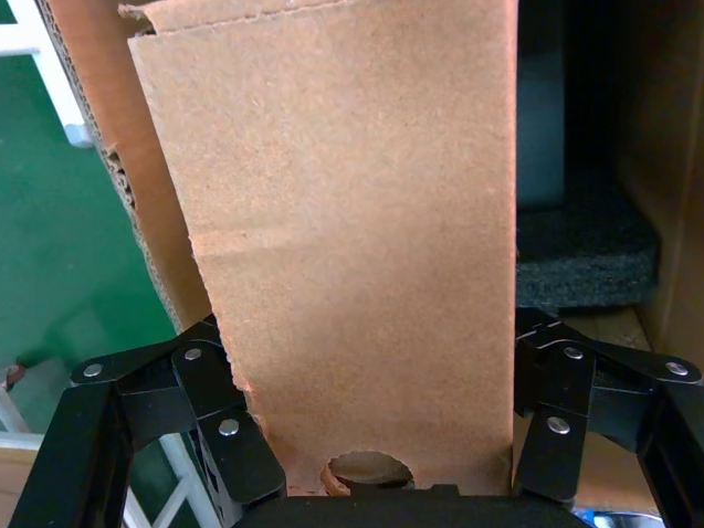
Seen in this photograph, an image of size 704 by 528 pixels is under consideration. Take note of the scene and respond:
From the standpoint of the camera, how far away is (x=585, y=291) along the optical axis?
1.181 ft

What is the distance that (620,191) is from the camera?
15.33 inches

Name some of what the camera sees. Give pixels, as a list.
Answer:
- black foam padding [582,236]

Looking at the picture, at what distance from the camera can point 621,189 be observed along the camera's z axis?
39.1 centimetres

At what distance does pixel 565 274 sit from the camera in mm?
357

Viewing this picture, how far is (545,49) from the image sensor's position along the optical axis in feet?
1.24

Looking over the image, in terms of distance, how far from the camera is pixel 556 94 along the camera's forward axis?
15.24 inches
